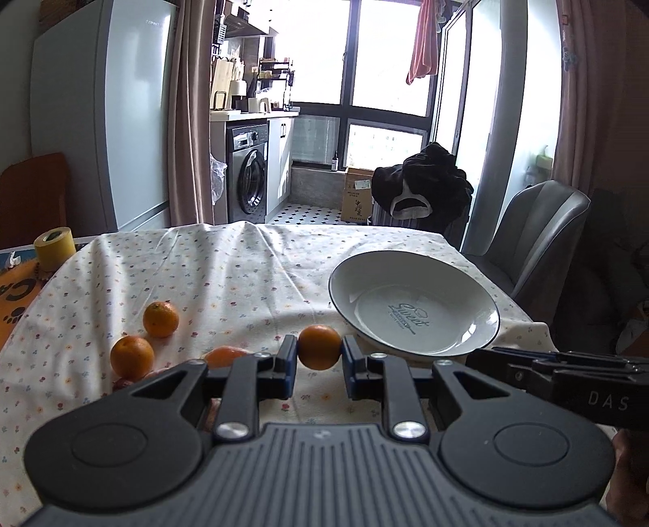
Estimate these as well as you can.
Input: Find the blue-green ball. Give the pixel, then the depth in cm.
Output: I can't spot any blue-green ball.
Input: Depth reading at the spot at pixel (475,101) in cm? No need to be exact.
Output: About 144 cm from the camera.
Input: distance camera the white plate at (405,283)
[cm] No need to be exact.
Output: The camera is 40 cm from the white plate at (405,283).
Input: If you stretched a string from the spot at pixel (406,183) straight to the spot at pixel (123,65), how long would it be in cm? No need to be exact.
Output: The distance is about 119 cm.
